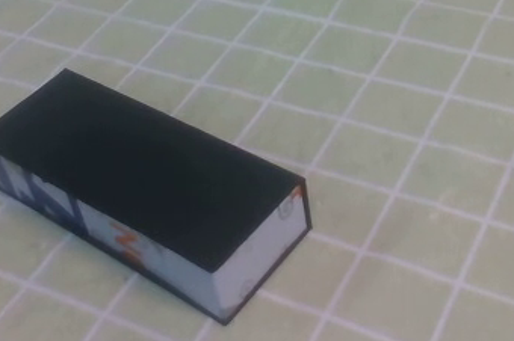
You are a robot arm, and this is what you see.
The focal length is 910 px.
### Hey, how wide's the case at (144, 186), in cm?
Approximately 7 cm.

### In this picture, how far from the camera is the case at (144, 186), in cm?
Maybe 42 cm.

